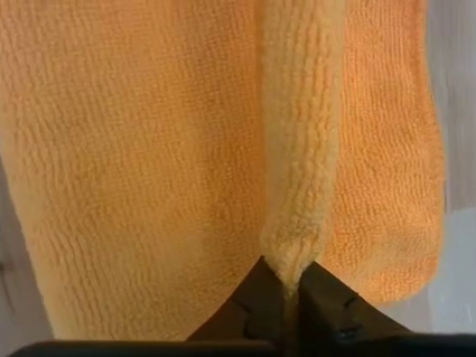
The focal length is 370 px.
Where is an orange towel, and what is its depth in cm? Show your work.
Position in the image: (212, 123)
Edge pixels: (6, 169), (441, 169)
Size in pixels = 441 - 6 = 435 px
Actual size ≈ 15.7 cm
Distance = focal length * actual size / size in pixels = 370 * 15.7 / 435 = 13.4 cm
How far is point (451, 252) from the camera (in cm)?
16.5
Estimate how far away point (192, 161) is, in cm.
12.0
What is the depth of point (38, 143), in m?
0.106
